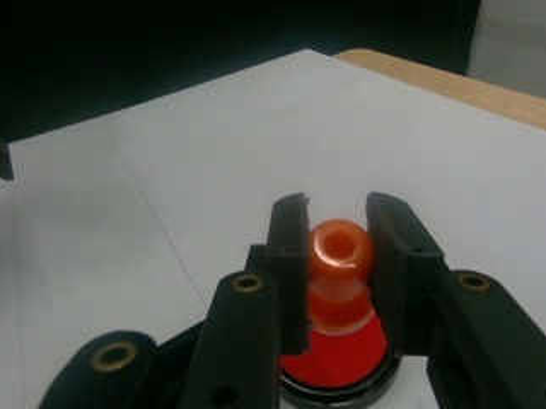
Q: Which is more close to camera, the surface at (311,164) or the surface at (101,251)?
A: The surface at (101,251).
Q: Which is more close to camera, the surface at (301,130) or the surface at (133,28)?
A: The surface at (301,130).
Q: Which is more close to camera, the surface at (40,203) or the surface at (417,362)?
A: The surface at (417,362).
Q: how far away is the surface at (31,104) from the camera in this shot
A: 0.492 m.
